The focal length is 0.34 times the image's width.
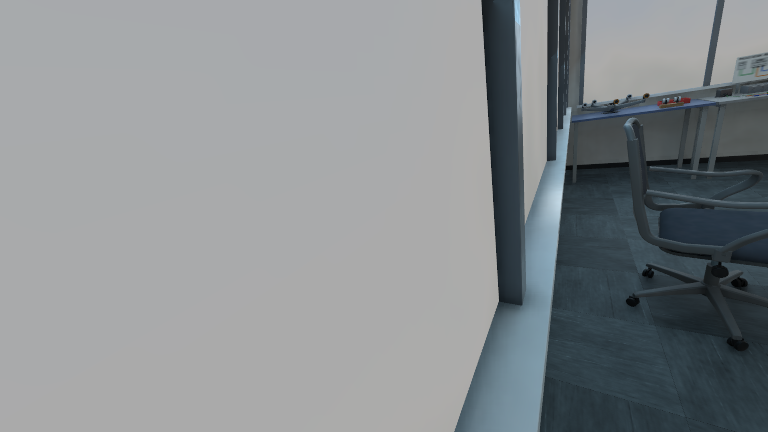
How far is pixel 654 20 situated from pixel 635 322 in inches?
152.08

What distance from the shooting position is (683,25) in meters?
3.255

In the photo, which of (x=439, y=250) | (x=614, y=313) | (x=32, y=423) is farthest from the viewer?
(x=614, y=313)

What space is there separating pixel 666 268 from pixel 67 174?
7.990 feet

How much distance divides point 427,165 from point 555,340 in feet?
5.528

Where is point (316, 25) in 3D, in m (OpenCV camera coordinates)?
(-0.031, -0.087, 0.131)

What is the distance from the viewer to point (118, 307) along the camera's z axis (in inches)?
2.99

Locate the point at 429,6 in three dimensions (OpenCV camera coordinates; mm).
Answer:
(37, -170, 232)

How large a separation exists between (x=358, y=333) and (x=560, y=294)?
206.0 cm

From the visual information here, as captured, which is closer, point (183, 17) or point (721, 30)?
point (183, 17)

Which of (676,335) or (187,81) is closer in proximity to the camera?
(187,81)

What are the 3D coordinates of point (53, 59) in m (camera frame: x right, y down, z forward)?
(-0.076, -0.036, 0.065)

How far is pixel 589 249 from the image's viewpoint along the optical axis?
2.241 meters

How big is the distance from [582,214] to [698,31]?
261.4cm

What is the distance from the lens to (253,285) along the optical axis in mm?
109

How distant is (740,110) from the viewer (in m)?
3.277

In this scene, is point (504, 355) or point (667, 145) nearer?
point (504, 355)

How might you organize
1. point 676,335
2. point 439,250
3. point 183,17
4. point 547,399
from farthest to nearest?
1. point 676,335
2. point 547,399
3. point 439,250
4. point 183,17

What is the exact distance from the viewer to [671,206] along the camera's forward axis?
167.5cm

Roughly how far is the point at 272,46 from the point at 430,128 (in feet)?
0.499

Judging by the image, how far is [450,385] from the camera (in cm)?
30.0

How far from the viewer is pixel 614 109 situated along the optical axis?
3.480 meters

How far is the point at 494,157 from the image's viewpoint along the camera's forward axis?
41.3cm
